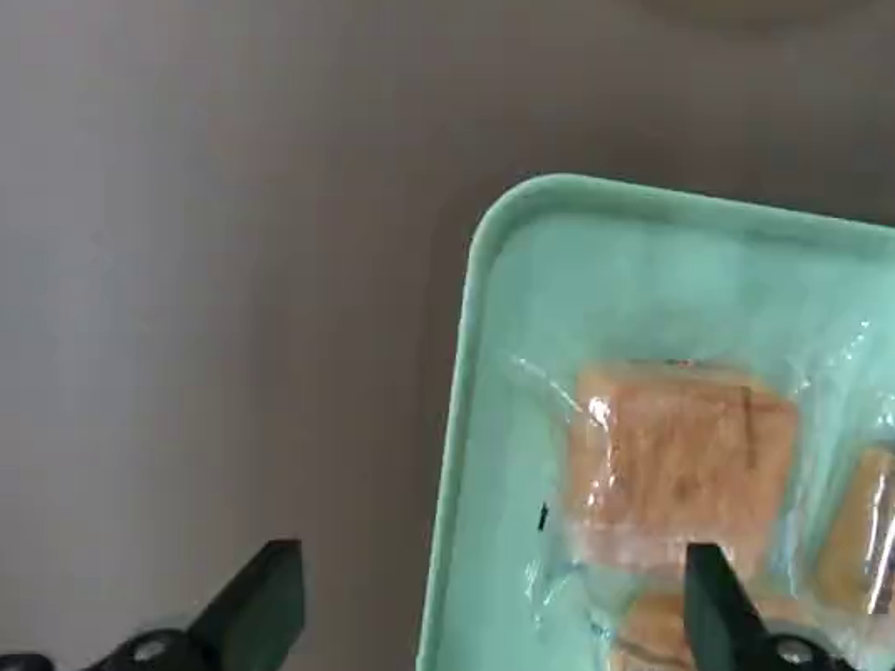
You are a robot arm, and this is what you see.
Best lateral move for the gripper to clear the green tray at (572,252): left.
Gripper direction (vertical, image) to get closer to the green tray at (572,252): up.
